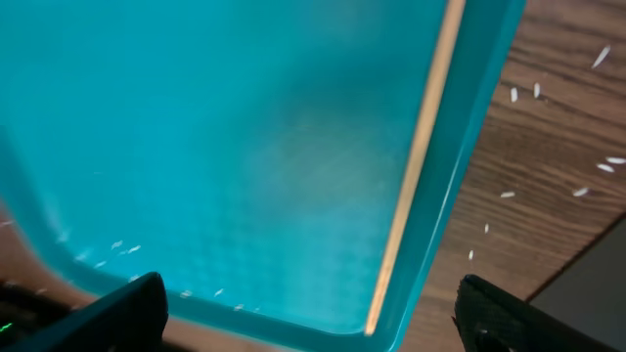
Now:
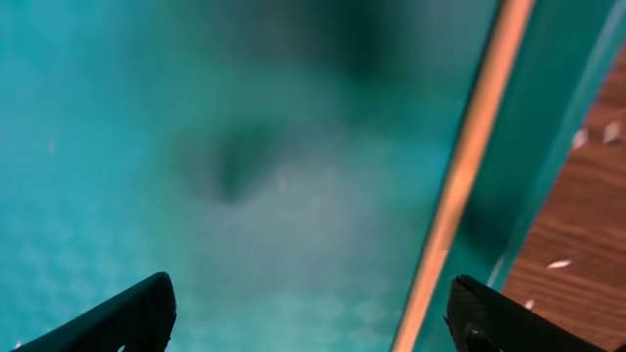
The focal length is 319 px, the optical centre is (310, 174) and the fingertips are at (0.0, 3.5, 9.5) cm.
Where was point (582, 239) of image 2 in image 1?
[523, 174]
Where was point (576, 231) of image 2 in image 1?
[519, 167]
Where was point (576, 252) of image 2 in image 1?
[519, 185]
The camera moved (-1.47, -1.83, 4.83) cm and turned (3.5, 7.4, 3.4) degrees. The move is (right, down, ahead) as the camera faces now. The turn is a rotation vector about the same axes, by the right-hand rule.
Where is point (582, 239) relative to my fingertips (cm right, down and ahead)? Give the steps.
In image 1: (523, 174)
Lens distortion: small
Without the rotation = (523, 174) rotated by (-3.5, -7.4, -3.4) degrees = (468, 182)
Parallax in x = 468 - 582 = -114 px
Pixels from centre = 468 - 310 = 158 px
Depth = (focal length · move right - pixels from centre · move ahead) / parallax = (319 · (-1.47) - 158 · 4.83) / (-114) = (-468.93 - 763.14) / (-114) = -1232.07 / (-114) = 10.8 cm
Right of the camera ≈ 9.4 cm
Down from the camera ≈ 2.2 cm
Offset = (right, down, depth) - fingertips = (9.4, 2.2, 10.8) - (0.0, 3.5, 9.5) = (9.4, -1.3, 1.3) cm
Would the fingertips close on that exact spot? no
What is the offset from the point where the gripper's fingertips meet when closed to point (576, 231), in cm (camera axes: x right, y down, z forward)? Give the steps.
In image 1: (519, 167)
Lens distortion: small
Without the rotation = (519, 167) rotated by (-3.5, -7.4, -3.4) degrees = (464, 176)
Parallax in x = 464 - 576 = -112 px
Pixels from centre = 464 - 310 = 154 px
Depth = (focal length · move right - pixels from centre · move ahead) / parallax = (319 · (-1.47) - 154 · 4.83) / (-112) = (-468.93 - 743.82) / (-112) = -1212.75 / (-112) = 10.8 cm
Right of the camera ≈ 9.2 cm
Down from the camera ≈ 1.9 cm
Offset = (right, down, depth) - fingertips = (9.2, 1.9, 10.8) - (0.0, 3.5, 9.5) = (9.2, -1.6, 1.3) cm
Would the fingertips close on that exact spot? no
